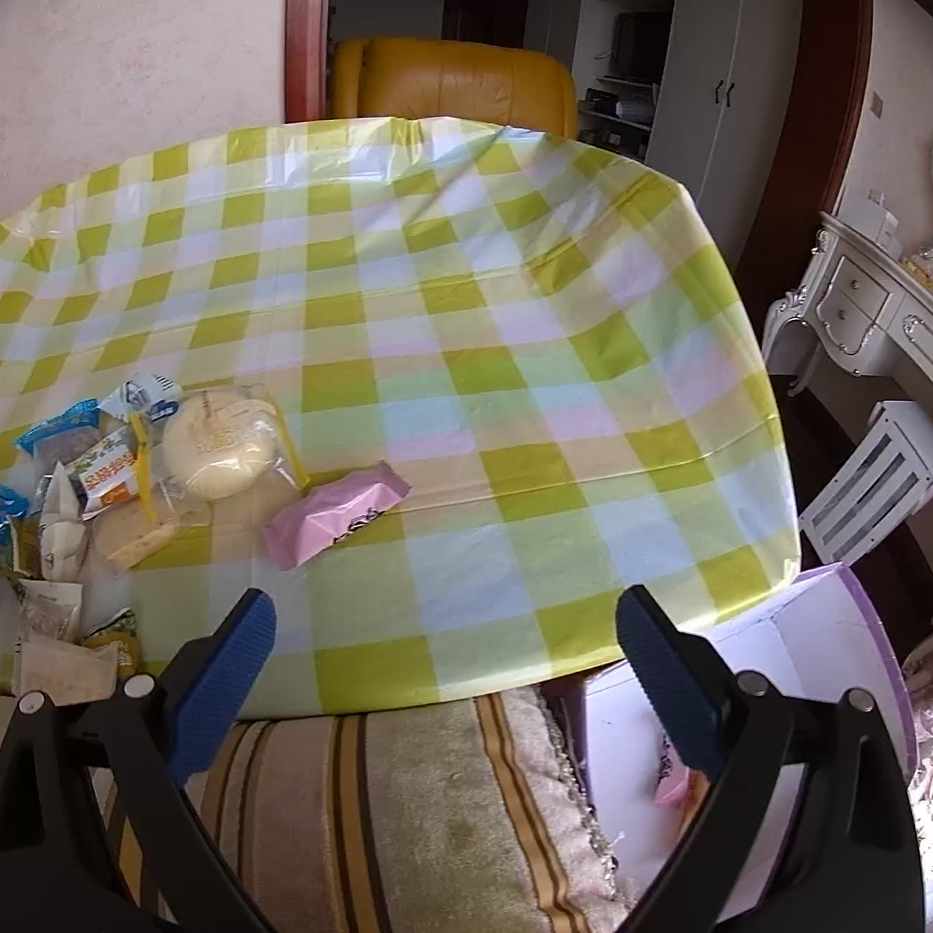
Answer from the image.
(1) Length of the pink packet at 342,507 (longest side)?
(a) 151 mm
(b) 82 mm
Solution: b
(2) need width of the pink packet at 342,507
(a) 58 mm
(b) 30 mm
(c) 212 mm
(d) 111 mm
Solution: b
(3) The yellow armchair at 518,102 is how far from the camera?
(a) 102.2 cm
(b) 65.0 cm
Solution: a
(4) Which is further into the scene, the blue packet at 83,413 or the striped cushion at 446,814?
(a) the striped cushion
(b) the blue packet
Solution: b
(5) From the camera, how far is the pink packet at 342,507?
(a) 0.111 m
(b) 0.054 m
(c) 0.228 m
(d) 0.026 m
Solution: c
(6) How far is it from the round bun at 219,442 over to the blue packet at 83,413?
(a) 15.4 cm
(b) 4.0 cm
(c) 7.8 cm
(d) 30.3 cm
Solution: a
